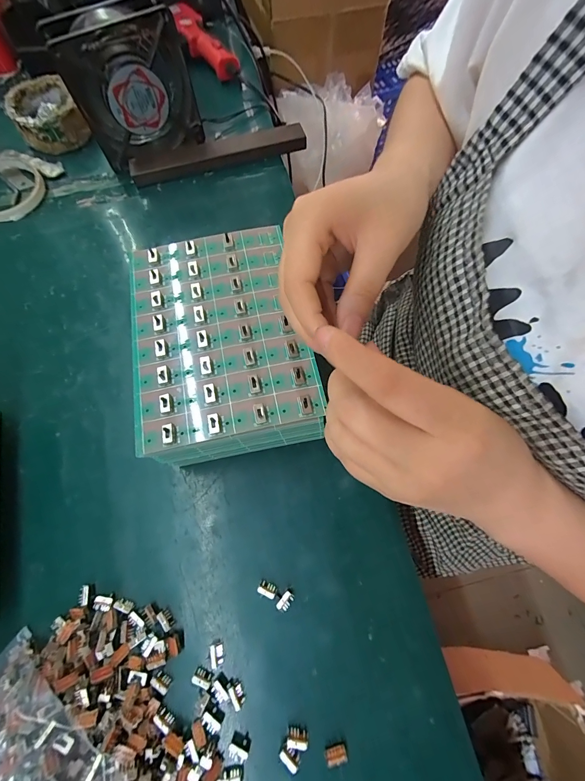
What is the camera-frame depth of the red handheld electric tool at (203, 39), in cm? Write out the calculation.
Opposite edges: (170, 5), (233, 79)
Physical span across the line of sight ≈ 13.3 cm
Apparent span = √((233 - 170)² + (79 - 5)²) = 97 px
Focal length ≈ 330 px
Distance from the camera = focal length · physical span / apparent span = 330 · 13.3 / 97 = 45.2 cm
